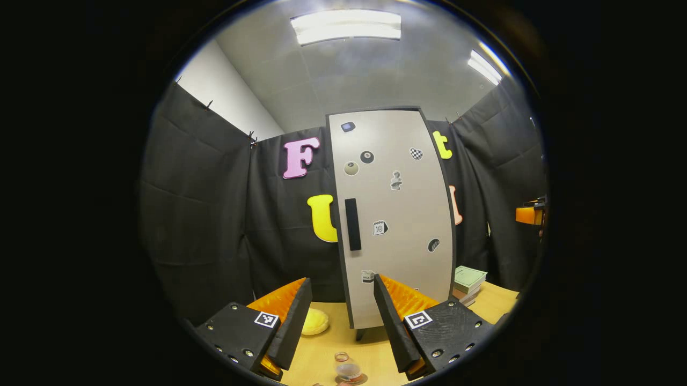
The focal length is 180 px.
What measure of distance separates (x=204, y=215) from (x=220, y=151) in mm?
583

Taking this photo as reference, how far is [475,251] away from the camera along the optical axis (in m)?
0.86

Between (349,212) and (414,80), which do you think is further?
(414,80)

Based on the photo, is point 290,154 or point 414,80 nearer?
point 290,154

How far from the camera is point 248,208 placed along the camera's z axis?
3.815 feet

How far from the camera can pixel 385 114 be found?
60.3 cm

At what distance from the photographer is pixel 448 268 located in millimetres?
435

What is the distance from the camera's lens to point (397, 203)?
529 millimetres

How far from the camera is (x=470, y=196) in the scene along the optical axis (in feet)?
3.30

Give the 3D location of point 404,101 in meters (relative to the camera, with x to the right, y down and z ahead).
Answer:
(1.107, -1.896, 2.463)

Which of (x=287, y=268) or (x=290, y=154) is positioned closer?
(x=287, y=268)

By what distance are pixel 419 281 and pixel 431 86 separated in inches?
121.83

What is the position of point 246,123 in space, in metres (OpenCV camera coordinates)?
(-1.429, -1.214, 2.037)

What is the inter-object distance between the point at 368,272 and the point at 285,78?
2984 mm

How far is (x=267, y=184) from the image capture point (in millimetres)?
1207

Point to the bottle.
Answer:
(348, 369)

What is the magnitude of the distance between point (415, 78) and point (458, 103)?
106.9 centimetres

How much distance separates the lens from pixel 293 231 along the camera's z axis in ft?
3.39
